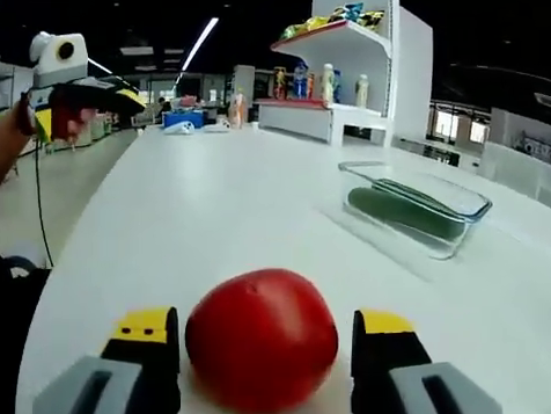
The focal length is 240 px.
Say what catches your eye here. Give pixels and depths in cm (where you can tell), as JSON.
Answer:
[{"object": "rectangular glass container", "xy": [417, 208]}, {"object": "tomato", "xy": [261, 339], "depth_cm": 7.0}, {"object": "white table", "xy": [220, 205], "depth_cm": 31.7}]

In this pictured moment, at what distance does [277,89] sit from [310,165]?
0.995 meters

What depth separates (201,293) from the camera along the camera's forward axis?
16.7 cm

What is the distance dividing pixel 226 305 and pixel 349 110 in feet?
3.281

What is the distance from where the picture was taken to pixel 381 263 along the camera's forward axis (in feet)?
0.714

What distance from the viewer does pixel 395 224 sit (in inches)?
10.62

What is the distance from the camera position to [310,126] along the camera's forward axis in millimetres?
1034

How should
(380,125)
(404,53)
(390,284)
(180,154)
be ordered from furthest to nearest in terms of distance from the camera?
(404,53) → (380,125) → (180,154) → (390,284)

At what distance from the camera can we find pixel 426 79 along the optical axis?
268.5 centimetres

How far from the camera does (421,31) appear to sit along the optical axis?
2.331 metres

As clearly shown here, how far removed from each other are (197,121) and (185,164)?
784 mm

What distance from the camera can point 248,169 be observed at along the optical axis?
1.616 ft

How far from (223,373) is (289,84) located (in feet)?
4.871

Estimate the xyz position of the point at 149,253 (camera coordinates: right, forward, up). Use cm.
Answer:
(-11.6, 20.2, -4.4)

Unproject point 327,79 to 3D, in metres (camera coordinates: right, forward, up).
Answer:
(0.225, 0.928, 0.543)

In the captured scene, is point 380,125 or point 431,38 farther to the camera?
point 431,38

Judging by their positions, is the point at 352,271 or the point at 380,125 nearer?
the point at 352,271

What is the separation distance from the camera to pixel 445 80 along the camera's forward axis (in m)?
3.805
